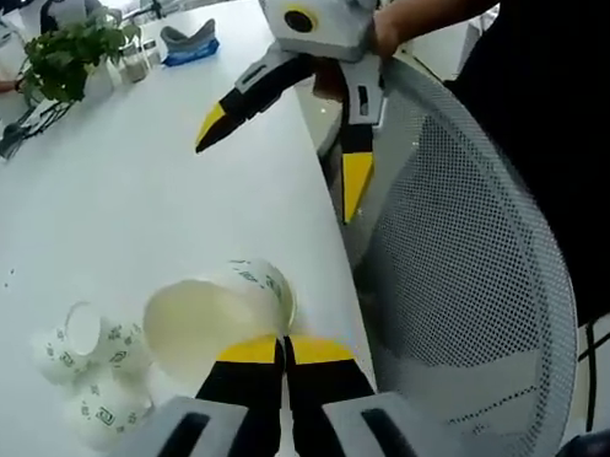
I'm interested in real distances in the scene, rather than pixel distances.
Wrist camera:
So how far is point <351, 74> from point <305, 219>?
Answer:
About 18.2 cm
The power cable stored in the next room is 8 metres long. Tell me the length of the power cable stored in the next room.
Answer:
The power cable stored in the next room is 8 metres long.
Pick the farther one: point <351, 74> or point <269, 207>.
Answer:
Point <269, 207>
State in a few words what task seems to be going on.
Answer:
Picking up paper cups
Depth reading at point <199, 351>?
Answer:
About 9.7 cm
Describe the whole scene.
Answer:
Several white paper cups with green printed markings lie on a white table, near the black and yellow tips of a gripper. Another gripper with yellow-tipped fingers is held by a person above the table, and a large grey mesh object stands to the right. A leafy green plant and a few other items sit at the far end of the table.
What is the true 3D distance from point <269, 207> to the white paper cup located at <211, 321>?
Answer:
About 24.0 cm
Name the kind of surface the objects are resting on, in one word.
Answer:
Table
